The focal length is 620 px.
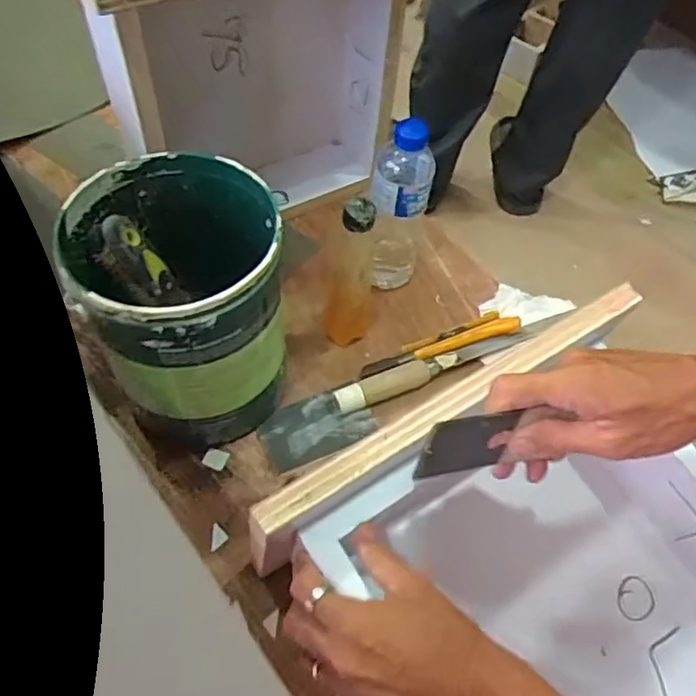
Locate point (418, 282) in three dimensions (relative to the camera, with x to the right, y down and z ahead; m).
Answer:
(0.086, -0.080, 0.758)

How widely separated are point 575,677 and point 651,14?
111.0 cm

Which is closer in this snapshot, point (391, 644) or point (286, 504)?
point (391, 644)

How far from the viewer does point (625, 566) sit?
0.536 metres

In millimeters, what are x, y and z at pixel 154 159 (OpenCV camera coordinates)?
(-162, -158, 520)

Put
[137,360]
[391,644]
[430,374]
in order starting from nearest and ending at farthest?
[391,644]
[137,360]
[430,374]

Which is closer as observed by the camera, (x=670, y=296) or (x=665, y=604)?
(x=665, y=604)

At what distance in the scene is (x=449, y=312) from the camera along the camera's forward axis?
74.3 cm

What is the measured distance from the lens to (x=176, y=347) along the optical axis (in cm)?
46.9

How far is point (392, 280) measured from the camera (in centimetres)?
74.4

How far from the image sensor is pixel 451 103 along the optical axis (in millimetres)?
1268

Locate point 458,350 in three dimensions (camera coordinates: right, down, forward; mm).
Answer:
(123, 3, 687)

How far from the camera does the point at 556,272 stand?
1.350 m

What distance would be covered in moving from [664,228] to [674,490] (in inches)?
43.39

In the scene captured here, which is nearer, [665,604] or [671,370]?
[671,370]

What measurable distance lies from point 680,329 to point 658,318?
50 mm

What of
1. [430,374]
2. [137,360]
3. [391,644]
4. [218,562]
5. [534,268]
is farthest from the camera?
[534,268]

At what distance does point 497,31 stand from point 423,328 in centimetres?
71.0

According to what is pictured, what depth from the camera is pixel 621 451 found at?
0.367m

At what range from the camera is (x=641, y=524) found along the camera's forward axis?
21.46 inches

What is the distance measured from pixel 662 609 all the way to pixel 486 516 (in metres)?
0.162

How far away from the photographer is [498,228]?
1375 millimetres

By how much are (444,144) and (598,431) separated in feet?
3.243
